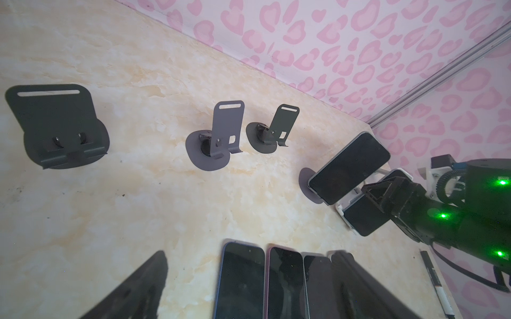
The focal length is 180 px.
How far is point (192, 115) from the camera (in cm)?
36.0
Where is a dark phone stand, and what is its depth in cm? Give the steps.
Pixel: (211, 152)
Opposite edges: (195, 165), (243, 111)
Size in pixels = √((243 − 195)² + (165 − 111)²) = 72 px
Actual size ≈ 12.2 cm
Depth = focal length × actual size / size in pixels = 180 × 12.2 / 72 = 30.5 cm
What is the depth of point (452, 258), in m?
0.561
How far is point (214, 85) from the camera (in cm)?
43.3
